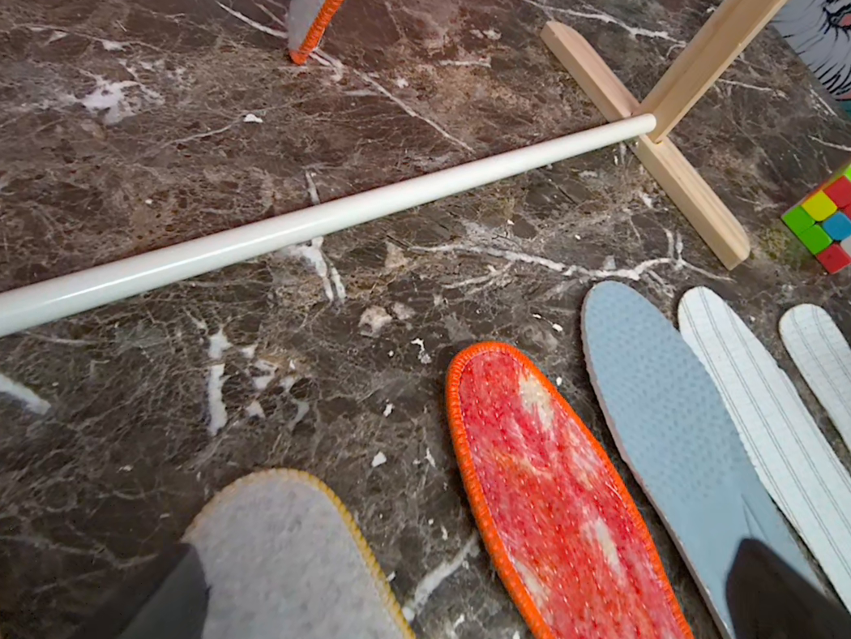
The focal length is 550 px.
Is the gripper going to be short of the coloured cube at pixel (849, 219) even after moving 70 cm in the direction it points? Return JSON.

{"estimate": false}

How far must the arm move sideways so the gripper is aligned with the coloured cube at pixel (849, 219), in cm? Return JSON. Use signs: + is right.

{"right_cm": 28.8}

